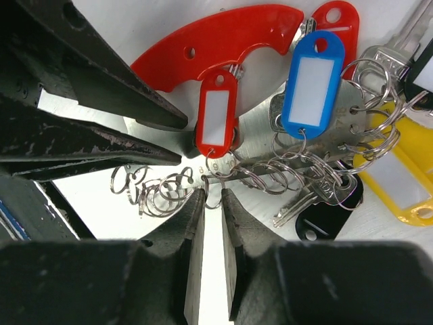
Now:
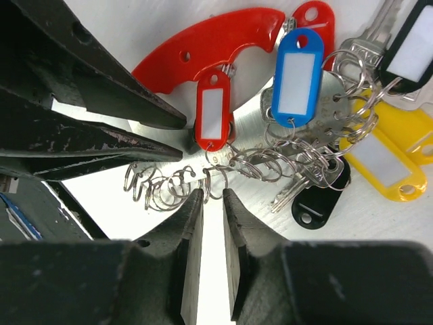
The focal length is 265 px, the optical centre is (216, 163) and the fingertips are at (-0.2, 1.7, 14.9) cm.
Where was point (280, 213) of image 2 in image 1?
[283, 228]
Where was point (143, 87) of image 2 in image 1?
[142, 83]
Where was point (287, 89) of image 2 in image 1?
[300, 96]
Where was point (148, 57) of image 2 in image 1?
[149, 50]
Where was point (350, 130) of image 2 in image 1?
[366, 146]
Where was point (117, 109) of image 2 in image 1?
[112, 104]
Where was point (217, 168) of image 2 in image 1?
[216, 177]
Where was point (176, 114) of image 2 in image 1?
[177, 113]
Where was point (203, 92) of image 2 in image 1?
[207, 93]
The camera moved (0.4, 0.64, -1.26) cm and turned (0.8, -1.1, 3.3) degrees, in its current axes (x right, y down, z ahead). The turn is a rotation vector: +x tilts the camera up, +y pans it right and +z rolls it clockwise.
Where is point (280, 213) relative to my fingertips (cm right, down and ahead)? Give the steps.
Match in image 1: (283, 228)
Lens distortion: small
Without the rotation = (283, 228) rotated by (-0.8, 1.1, -3.3) degrees = (292, 228)
Disparity in y = 228 - 213 = 15 px
Pixels from centre = 228 - 163 = 65 px
Depth = (focal length × move down - pixels from centre × move ahead) / disparity = (265 × 0.64 - 65 × (-1.26)) / 15 = (169.6 - (-81.9)) / 15 = 251.5 / 15 = 16.8 cm
Right of the camera = (x - centre x) × depth / focal length = (280 - 216) × 16.8 / 265 = 4.1 cm
Down from the camera = (y - centre y) × depth / focal length = (213 - 163) × 16.8 / 265 = 3.2 cm
Offset = (right, down, depth) - fingertips = (4.1, 3.2, 16.8) - (-0.2, 1.7, 14.9) = (4.3, 1.5, 1.9) cm
Between the fingers? no
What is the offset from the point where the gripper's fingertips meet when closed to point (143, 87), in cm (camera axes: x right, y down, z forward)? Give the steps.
Match in image 1: (142, 83)
Lens distortion: small
Without the rotation = (142, 83) rotated by (-0.8, 1.1, -3.3) degrees = (143, 92)
Disparity in y = 92 - 87 = 5 px, too small to triangulate
Depth by eye ≈ 13.4 cm
Right of the camera = (x - centre x) × depth / focal length = (143 - 216) × 13.4 / 265 = -3.7 cm
Down from the camera = (y - centre y) × depth / focal length = (87 - 163) × 13.4 / 265 = -3.8 cm
Offset = (right, down, depth) - fingertips = (-3.7, -3.8, 13.4) - (-0.2, 1.7, 14.9) = (-3.5, -5.5, -1.5) cm
Between the fingers? no
